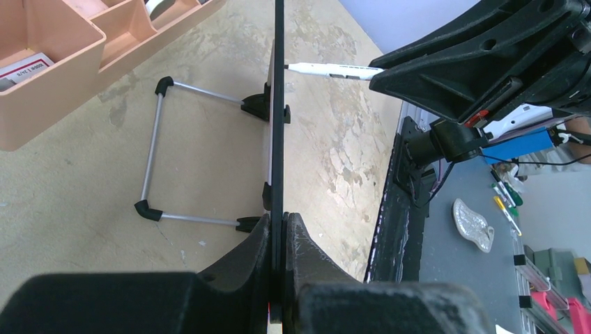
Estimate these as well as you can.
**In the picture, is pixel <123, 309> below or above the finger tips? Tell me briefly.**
In the picture, pixel <123, 309> is below the finger tips.

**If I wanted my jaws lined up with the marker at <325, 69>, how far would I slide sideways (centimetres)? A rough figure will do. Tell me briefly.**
For the marker at <325, 69>: 3 cm to the right.

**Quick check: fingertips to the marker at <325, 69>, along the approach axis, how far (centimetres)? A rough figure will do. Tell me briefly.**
13 cm or so.

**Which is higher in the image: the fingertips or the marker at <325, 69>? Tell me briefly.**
The marker at <325, 69> is higher in the image.

